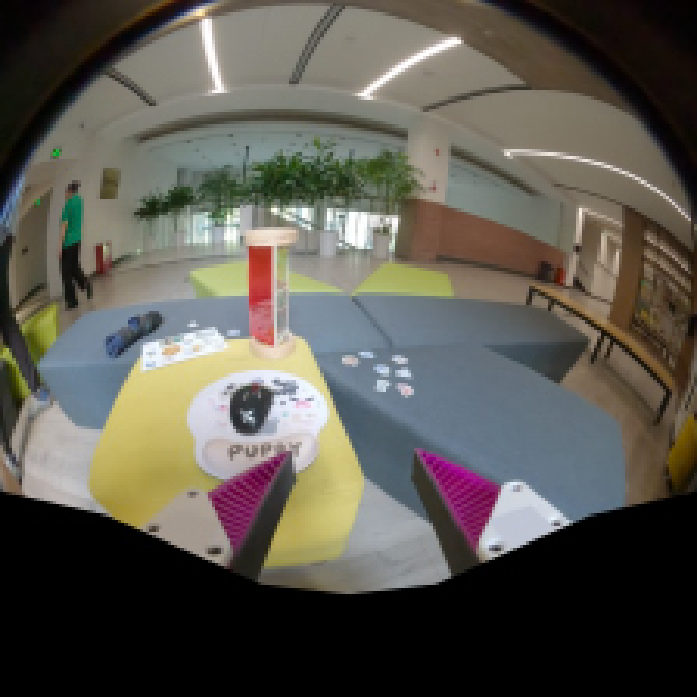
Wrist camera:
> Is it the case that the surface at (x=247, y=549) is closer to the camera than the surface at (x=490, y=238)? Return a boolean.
True
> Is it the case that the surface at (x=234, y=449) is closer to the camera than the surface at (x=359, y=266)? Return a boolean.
True
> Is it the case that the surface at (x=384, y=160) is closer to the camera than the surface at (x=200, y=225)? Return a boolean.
True
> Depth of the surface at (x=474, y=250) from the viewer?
Approx. 507 cm.
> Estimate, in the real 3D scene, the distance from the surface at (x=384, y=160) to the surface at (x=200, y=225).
Approx. 414 cm.
